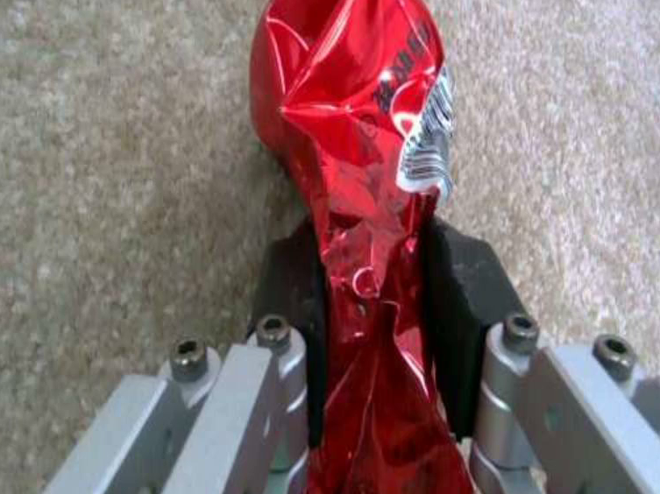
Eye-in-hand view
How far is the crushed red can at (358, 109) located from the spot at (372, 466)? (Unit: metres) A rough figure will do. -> 0.06 m
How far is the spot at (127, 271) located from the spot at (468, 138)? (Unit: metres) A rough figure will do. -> 0.14 m
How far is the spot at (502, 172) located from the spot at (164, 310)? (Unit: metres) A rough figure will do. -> 0.15 m
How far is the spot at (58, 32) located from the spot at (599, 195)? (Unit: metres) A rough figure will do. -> 0.24 m
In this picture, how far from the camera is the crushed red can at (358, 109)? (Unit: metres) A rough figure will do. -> 0.10 m
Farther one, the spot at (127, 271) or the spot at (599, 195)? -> the spot at (599, 195)
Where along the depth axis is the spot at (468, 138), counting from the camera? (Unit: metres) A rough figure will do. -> 0.18 m
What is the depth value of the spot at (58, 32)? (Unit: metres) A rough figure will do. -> 0.11 m
